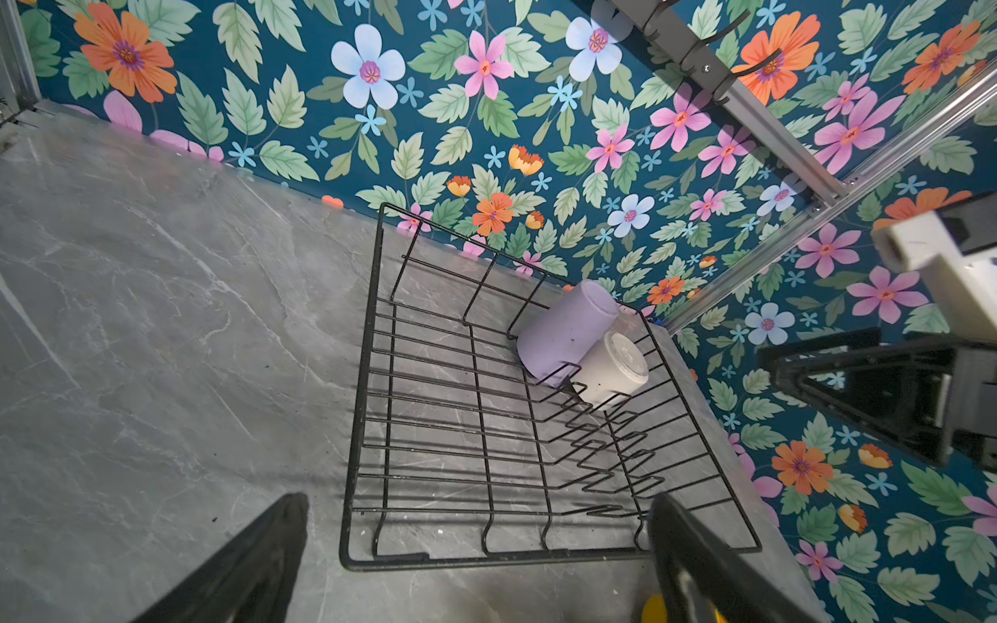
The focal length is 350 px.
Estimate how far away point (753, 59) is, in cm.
49.4
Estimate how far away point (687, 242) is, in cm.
74.1
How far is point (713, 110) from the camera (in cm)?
54.5
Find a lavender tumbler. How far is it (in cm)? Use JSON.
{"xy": [569, 327], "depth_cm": 44.2}
